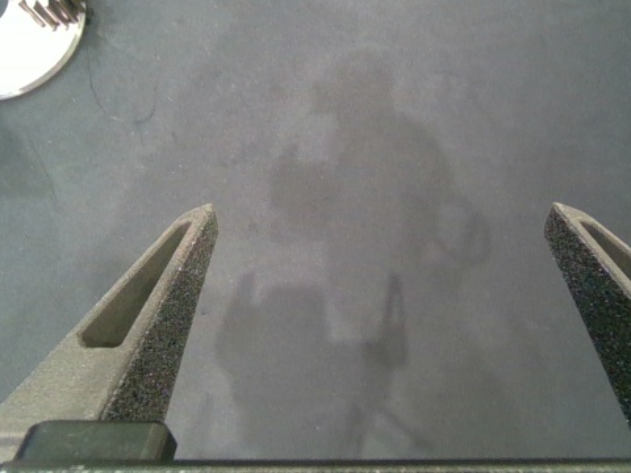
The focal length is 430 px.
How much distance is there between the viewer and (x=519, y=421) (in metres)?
0.306

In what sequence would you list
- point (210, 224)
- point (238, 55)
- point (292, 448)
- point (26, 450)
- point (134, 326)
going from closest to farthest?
point (26, 450) → point (134, 326) → point (210, 224) → point (292, 448) → point (238, 55)

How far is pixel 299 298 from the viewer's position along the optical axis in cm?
30.3

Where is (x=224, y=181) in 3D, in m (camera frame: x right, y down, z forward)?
(-0.064, -0.039, 0.306)

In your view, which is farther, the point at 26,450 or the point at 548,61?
the point at 548,61

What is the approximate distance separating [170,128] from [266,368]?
0.595ft

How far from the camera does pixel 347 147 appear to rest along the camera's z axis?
31.6 centimetres

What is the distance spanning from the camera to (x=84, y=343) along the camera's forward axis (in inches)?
3.19

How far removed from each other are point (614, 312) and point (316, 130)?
0.831 feet

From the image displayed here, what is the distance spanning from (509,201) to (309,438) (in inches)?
8.99

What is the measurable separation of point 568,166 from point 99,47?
1.190 ft

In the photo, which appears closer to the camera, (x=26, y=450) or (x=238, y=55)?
(x=26, y=450)

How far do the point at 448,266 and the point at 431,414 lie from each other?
108 millimetres

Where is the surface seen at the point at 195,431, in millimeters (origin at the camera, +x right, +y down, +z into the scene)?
(-80, 131, 290)

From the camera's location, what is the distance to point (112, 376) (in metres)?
0.073

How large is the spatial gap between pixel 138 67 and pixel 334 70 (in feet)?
0.459

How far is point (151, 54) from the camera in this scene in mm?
311

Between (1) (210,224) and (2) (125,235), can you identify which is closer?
(1) (210,224)

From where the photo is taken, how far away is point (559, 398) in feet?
1.017

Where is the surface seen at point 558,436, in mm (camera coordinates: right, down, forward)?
(182, 151, 307)

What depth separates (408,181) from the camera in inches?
12.46

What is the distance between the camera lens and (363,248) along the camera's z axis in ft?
1.016

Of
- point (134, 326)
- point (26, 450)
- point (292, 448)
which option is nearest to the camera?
point (26, 450)
